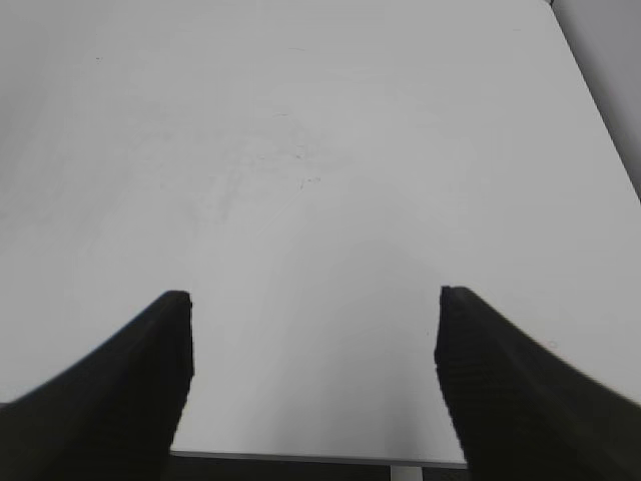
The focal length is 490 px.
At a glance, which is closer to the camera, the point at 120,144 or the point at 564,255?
the point at 564,255

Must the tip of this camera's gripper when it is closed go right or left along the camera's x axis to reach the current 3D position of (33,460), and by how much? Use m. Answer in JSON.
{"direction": "left", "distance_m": 0.033}

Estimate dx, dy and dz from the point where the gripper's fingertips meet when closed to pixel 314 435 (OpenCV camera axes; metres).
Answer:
(-0.004, 0.118, 0.212)

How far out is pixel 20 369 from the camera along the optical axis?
1.160 ft

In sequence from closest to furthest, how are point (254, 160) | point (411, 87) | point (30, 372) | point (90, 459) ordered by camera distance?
point (90, 459), point (30, 372), point (254, 160), point (411, 87)

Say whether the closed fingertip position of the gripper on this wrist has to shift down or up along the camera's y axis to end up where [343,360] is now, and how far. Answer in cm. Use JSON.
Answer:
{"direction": "down", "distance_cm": 7.7}

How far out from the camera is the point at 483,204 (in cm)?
45.4

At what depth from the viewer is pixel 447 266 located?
414 millimetres

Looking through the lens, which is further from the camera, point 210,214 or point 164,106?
point 164,106

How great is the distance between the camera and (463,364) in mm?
105

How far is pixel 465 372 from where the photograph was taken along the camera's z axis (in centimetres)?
10.4

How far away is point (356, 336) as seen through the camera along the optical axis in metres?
0.375

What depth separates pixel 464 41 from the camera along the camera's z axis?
605 millimetres

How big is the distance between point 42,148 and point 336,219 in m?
0.293

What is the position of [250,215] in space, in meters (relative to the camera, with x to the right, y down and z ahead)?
(-0.064, -0.006, 0.439)

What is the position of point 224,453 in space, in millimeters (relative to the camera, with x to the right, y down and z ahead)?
(-64, 152, 326)

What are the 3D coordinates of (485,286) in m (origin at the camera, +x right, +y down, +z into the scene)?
(0.133, 0.052, 0.404)

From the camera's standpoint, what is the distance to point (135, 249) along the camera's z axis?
415mm

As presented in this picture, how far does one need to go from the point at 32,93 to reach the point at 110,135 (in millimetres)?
113

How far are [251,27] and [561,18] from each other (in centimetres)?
40.7

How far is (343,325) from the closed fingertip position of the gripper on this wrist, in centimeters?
26.5

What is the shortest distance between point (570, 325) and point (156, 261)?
0.335 meters

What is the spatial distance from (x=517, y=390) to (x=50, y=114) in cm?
54.5

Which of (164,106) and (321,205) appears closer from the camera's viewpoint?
(321,205)

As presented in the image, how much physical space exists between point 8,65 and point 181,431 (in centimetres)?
46.1

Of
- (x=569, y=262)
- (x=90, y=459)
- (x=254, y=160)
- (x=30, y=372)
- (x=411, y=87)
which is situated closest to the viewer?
(x=90, y=459)

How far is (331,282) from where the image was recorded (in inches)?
15.82
